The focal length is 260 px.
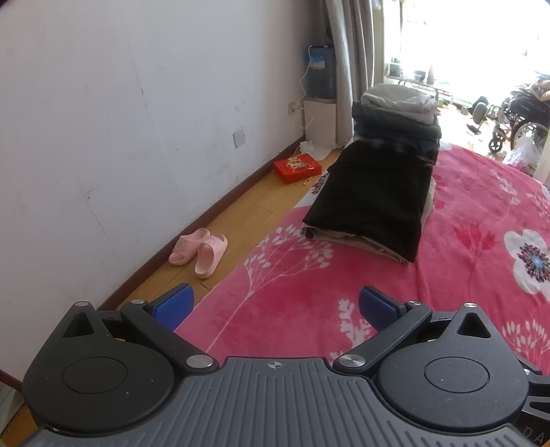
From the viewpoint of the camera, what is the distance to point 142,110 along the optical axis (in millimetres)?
781

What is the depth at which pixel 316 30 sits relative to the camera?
51.99 inches

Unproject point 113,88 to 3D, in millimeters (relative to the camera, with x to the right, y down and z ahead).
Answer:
(-557, -473, 645)

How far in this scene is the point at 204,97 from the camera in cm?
98.2

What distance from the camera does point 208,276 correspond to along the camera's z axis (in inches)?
41.86

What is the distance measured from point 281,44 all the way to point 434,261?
135.9 centimetres

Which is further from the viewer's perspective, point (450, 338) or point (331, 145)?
point (331, 145)

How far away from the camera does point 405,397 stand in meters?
0.04

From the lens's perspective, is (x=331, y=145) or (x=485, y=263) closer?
(x=485, y=263)

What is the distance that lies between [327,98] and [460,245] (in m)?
1.34

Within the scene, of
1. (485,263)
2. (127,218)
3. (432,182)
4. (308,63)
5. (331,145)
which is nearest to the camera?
(485,263)

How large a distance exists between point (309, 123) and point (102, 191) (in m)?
1.33

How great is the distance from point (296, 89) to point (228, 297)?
1.43 metres

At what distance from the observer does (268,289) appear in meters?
0.43

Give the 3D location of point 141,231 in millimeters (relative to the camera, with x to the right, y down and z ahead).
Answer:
(-576, 11, 985)

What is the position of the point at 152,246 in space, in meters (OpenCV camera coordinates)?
(-0.561, 0.081, 1.060)

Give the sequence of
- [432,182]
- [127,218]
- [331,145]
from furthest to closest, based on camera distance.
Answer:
[331,145], [127,218], [432,182]

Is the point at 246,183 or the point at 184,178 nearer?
the point at 184,178

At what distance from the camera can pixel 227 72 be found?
3.316 feet

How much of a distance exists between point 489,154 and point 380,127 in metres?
1.75

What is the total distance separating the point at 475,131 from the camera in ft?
5.26

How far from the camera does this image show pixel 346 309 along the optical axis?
0.39m

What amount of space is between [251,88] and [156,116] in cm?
55.2
